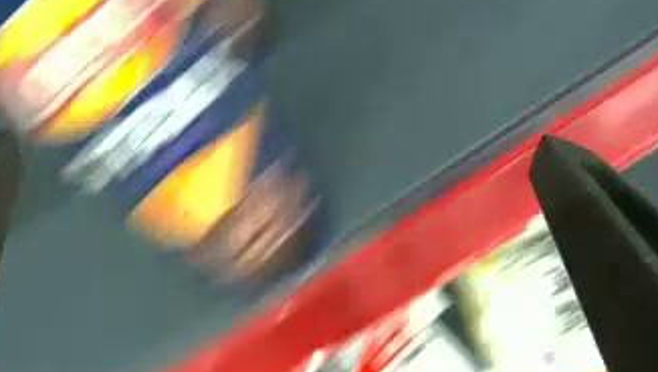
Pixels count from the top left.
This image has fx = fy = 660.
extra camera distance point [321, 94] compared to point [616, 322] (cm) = 25.4
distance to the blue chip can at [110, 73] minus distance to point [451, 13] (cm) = -17.2
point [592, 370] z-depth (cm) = 62.6
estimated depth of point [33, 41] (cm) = 16.9
